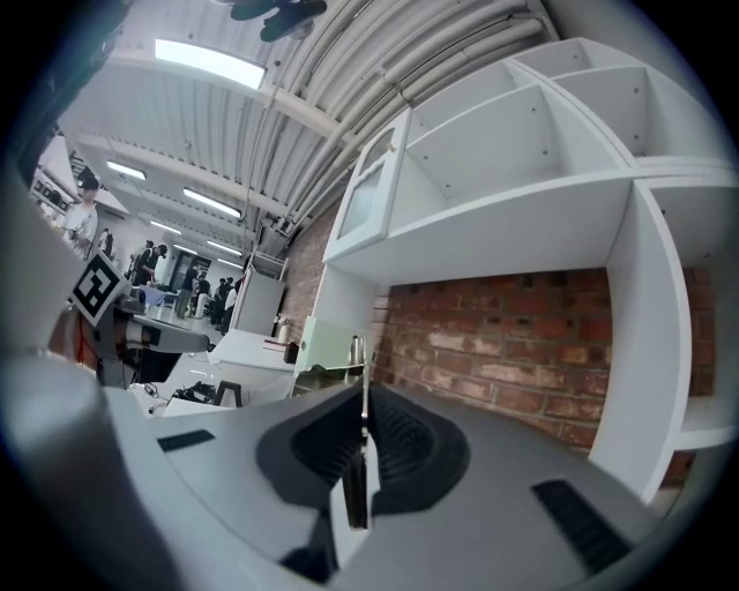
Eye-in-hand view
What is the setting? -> It is a large indoor workspace with a white corrugated ceiling and long bright lights.
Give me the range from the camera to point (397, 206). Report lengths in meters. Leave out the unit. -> 0.38
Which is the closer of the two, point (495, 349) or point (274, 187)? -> point (495, 349)
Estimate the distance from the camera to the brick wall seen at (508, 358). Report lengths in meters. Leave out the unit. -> 0.35
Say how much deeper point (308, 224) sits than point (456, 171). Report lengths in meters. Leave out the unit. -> 2.36
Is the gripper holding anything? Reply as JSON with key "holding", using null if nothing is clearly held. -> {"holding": null}
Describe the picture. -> A fisheye view past a grey and black gripper shows a white shelving unit against a red brick wall, with people standing in a large bright room in the background at left.
